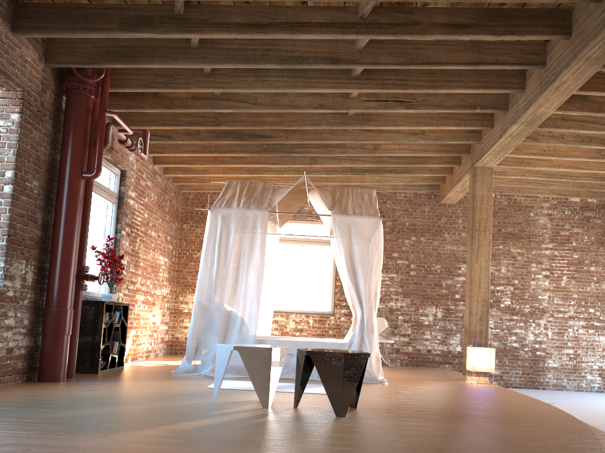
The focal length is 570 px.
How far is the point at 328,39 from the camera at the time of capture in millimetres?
5790

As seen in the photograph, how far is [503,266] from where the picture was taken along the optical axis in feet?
34.8

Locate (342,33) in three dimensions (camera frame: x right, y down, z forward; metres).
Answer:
(0.35, -1.70, 5.16)

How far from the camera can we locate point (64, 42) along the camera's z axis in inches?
232

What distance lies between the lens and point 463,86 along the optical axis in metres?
6.27

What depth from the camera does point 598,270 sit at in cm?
1053

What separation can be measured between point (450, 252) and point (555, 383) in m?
3.14

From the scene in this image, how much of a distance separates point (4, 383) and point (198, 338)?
91.6 inches

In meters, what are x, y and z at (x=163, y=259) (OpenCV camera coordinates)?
(-2.41, 0.58, 10.02)

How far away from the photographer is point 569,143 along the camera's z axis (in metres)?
7.91

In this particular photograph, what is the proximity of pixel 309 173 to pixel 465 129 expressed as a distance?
285 centimetres

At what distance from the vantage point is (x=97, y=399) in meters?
4.56

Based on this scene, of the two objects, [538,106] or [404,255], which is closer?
[538,106]

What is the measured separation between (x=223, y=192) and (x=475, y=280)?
3.79 m

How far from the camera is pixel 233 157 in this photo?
928cm

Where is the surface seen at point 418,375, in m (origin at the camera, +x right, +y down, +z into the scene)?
(1.77, 2.27, 8.40)

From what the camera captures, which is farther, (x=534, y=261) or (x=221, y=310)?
(x=534, y=261)

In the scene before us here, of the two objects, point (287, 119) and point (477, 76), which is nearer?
point (477, 76)

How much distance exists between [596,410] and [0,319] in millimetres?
7360

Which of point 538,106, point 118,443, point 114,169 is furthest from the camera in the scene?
point 114,169

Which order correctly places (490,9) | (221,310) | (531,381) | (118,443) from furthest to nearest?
1. (531,381)
2. (221,310)
3. (490,9)
4. (118,443)

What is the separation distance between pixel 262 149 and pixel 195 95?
1.87 meters

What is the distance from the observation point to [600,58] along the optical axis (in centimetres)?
493
